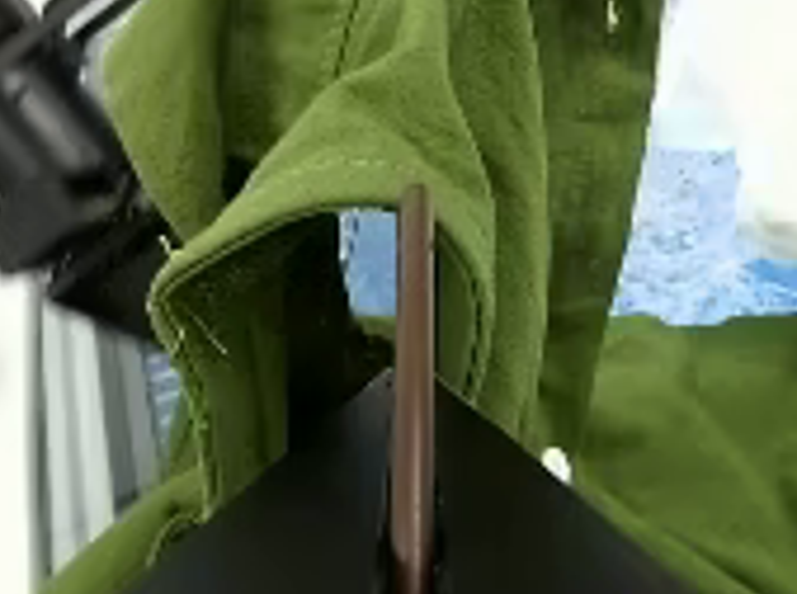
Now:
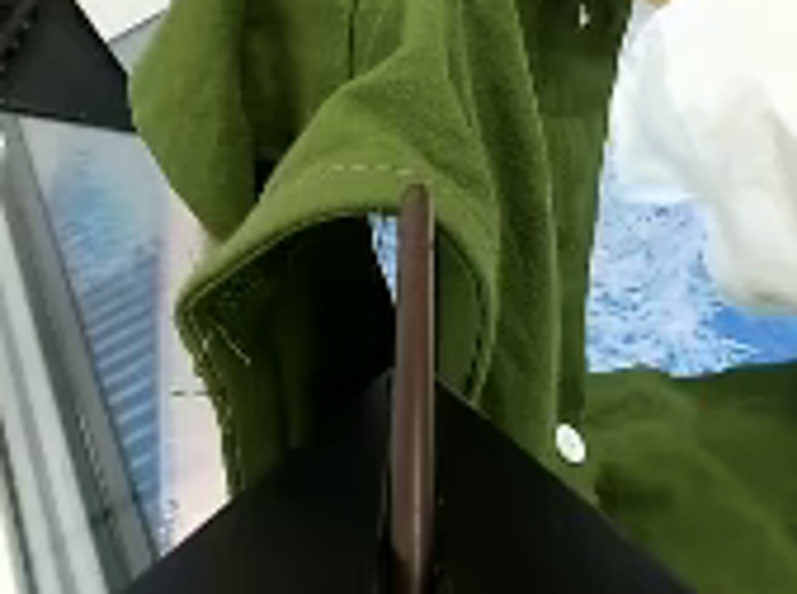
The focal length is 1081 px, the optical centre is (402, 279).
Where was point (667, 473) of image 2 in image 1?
[649, 418]
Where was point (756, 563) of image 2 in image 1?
[728, 510]
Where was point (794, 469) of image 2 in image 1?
[783, 419]
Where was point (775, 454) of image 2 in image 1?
[766, 404]
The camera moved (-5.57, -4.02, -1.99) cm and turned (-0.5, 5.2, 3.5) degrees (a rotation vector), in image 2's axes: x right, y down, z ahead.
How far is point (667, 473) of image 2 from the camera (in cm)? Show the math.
Same point in image 1: (649, 418)
Lens distortion: small
With the camera's turn undone = (649, 418) rotated by (0.5, -5.2, -3.5) degrees = (555, 394)
Parallax in x = 555 − 667 = -112 px
Pixels from centre = 555 − 402 = 153 px
Depth = (focal length × move right − pixels from centre × move ahead) / parallax = (1081 × (-5.57) − 153 × (-1.99)) / (-112) = (-6021.17 − (-304.47)) / (-112) = -5716.7 / (-112) = 51.0 cm
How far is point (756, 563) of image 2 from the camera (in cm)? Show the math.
Same point in image 1: (728, 510)
Lens distortion: small
With the camera's turn undone = (728, 510) rotated by (0.5, -5.2, -3.5) degrees = (636, 478)
Parallax in x = 636 − 756 = -120 px
Pixels from centre = 636 − 402 = 234 px
Depth = (focal length × move right − pixels from centre × move ahead) / parallax = (1081 × (-5.57) − 234 × (-1.99)) / (-120) = (-6021.17 − (-465.66)) / (-120) = -5555.51 / (-120) = 46.3 cm
